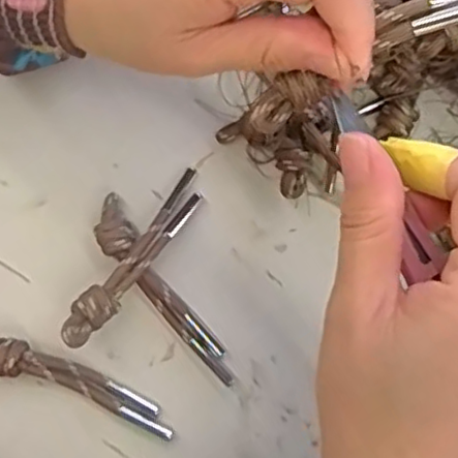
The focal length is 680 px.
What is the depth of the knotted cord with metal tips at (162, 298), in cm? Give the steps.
Opposite edges: (103, 204), (229, 387)
Physical span: about 9.5 cm
Apparent span = sqrt((229 - 103)^2 + (387 - 204)^2) = 222 px
Distance = focal length * physical span / apparent span = 680 * 9.5 / 222 = 29.1 cm
